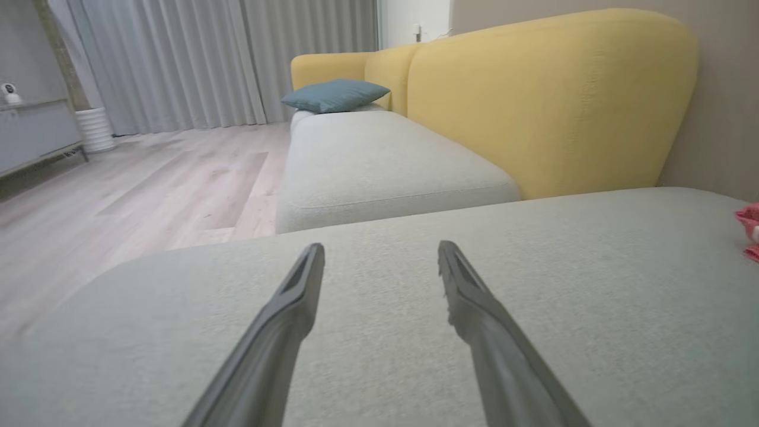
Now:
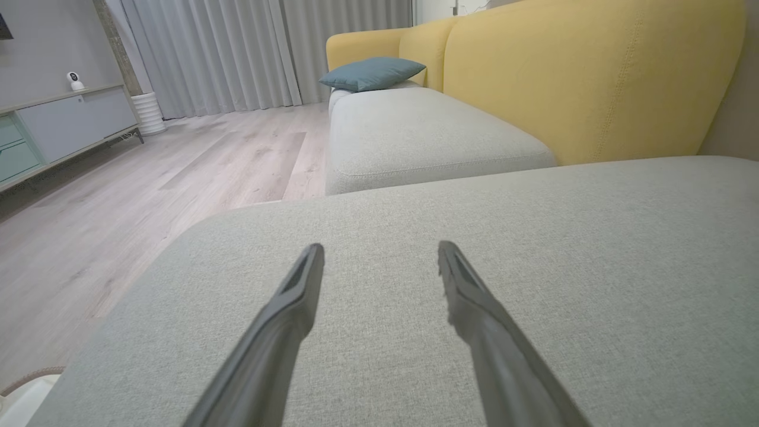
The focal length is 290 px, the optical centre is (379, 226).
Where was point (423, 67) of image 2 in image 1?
[387, 91]
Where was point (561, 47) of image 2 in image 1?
[521, 77]
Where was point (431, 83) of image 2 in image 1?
[396, 107]
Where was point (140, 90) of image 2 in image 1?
[87, 104]
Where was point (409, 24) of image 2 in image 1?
[374, 45]
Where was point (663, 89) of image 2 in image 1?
[623, 121]
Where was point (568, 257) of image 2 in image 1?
[545, 328]
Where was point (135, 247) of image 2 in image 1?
[59, 284]
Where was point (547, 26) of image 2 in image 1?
[507, 56]
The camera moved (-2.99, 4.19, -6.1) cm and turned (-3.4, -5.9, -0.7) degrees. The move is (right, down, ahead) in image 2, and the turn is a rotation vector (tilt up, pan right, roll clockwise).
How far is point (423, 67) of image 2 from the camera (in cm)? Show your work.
Same point in image 1: (387, 91)
Lens distortion: small
Without the rotation = (387, 91) rotated by (3.4, 5.9, 0.7) degrees = (420, 68)
Shift in x = 420 - 423 = -3 px, too small to triangulate
Depth by eye: about 170.2 cm
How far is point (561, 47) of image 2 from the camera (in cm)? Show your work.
Same point in image 1: (521, 77)
Lens distortion: small
Without the rotation = (521, 77) rotated by (3.4, 5.9, 0.7) degrees = (568, 47)
Shift in x = 568 - 561 = 7 px, too small to triangulate
Depth by eye: about 67.8 cm
